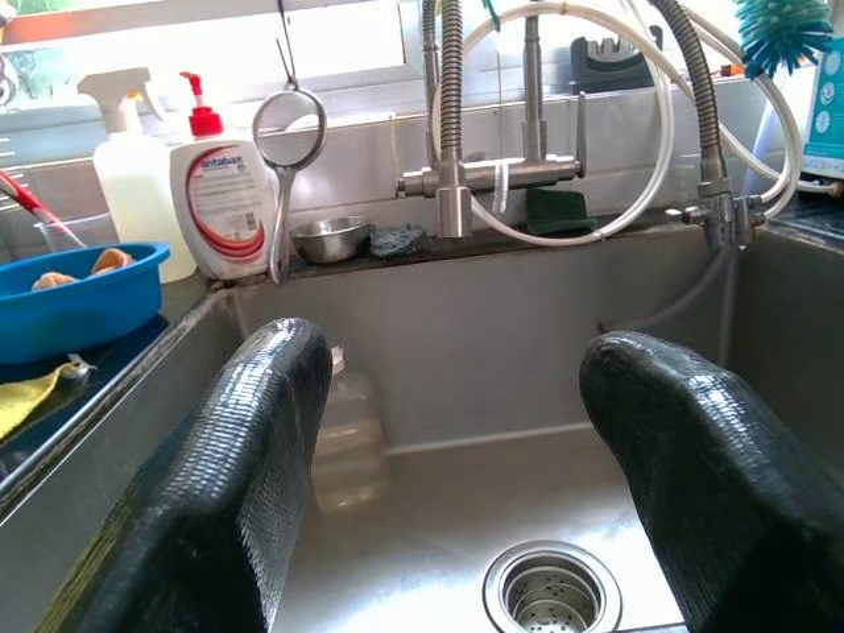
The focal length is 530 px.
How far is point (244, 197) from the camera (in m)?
0.50
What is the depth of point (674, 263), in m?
0.54
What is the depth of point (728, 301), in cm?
54.9
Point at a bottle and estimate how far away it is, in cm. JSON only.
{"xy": [133, 161], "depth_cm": 49.4}
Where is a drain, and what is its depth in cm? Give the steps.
Pixel: (543, 586)
Endpoints: (484, 586), (616, 586)
Apparent size = 616 - 484 = 132 px
Physical size: about 10.4 cm
Distance from the camera = focal length * physical size / apparent size = 530 * 10.4 / 132 = 41.8 cm
